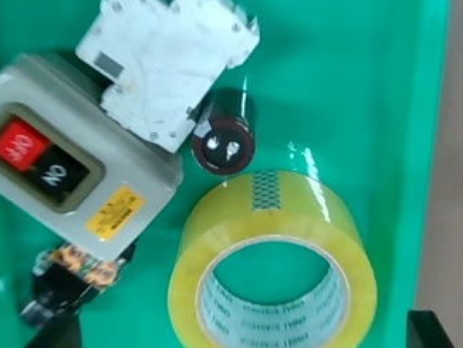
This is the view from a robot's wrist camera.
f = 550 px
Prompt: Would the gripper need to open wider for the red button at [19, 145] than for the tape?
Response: no

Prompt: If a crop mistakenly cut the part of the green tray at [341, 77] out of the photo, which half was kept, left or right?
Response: left

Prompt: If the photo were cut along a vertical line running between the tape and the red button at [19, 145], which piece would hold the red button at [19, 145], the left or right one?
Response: left

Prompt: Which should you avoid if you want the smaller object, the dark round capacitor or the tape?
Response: the tape

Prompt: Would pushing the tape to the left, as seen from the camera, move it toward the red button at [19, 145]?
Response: yes

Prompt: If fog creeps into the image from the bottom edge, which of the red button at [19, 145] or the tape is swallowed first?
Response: the tape

